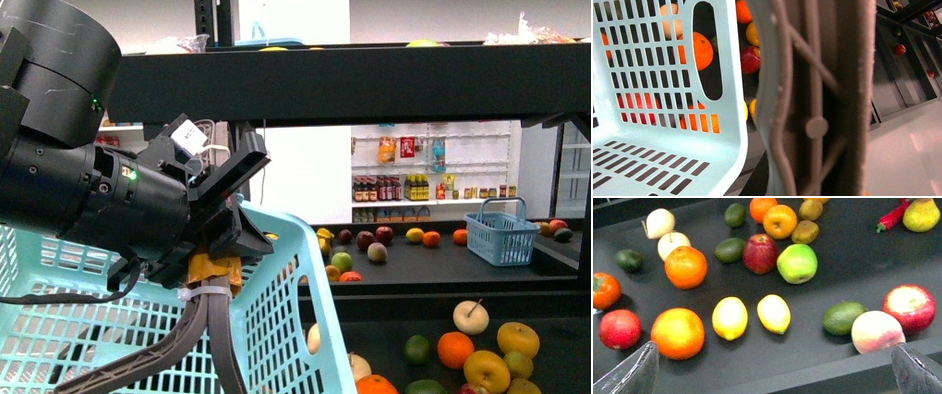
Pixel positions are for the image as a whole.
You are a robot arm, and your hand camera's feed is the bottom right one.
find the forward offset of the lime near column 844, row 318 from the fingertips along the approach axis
Close to 33.3 centimeters.

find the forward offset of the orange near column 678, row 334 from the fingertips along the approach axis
Close to 32.6 centimeters.

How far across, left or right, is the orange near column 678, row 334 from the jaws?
Should be 13.6 centimeters to the left.

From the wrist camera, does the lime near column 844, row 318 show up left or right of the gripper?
That's right.

